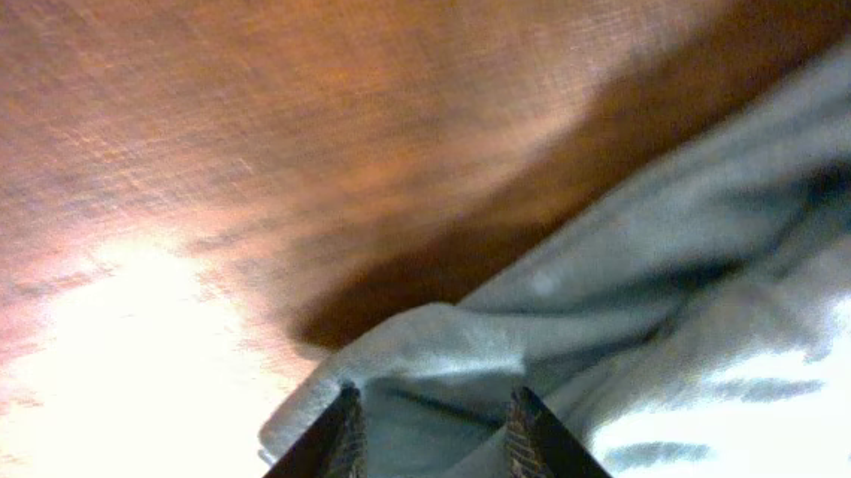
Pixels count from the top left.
Straight-line range from the fingertips to the grey garment seen at column 775, row 224: 3 inches.
